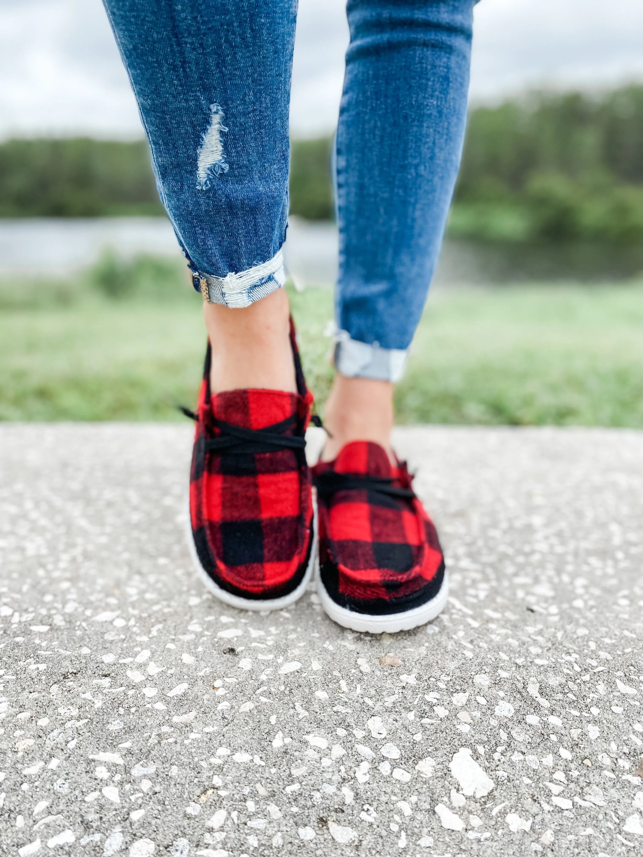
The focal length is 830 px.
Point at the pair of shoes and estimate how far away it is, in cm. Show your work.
Position in the image: (288, 522)
Endpoints: (185, 411), (435, 614)
Apparent size = sqrt((435 - 185)^2 + (614 - 411)^2) = 322 px
True size ≈ 25.2 cm
Depth = focal length * true size / apparent size = 830 * 25.2 / 322 = 65.0 cm
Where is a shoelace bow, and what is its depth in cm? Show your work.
Position in the image: (252, 437)
Endpoints: (180, 410), (320, 427)
Apparent size = sqrt((320 - 180)^2 + (427 - 410)^2) = 141 px
True size ≈ 11.1 cm
Depth = focal length * true size / apparent size = 830 * 11.1 / 141 = 65.3 cm
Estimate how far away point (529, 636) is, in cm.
61.3
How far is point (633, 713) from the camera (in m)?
0.543
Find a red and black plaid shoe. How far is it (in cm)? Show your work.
Position in the image: (253, 494)
Endpoints: (255, 607), (291, 319)
Apparent size = sqrt((291 - 255)^2 + (607 - 319)^2) = 290 px
True size ≈ 22.7 cm
Depth = focal length * true size / apparent size = 830 * 22.7 / 290 = 65.0 cm
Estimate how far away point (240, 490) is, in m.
0.653
